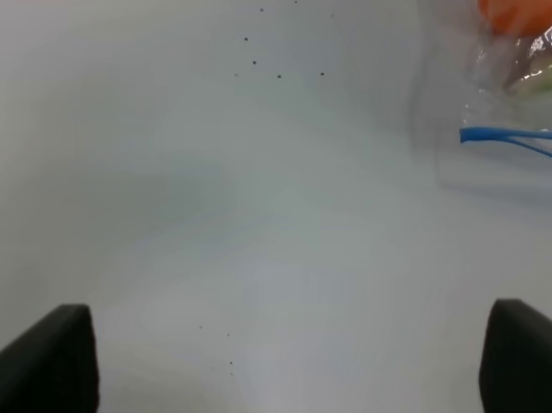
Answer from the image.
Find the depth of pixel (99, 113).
Looks like 18.8 inches.
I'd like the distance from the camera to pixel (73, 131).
Around 18.5 inches.
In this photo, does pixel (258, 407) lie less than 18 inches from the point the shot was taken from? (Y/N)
Y.
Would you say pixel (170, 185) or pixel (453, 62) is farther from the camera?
The more distant is pixel (453, 62).
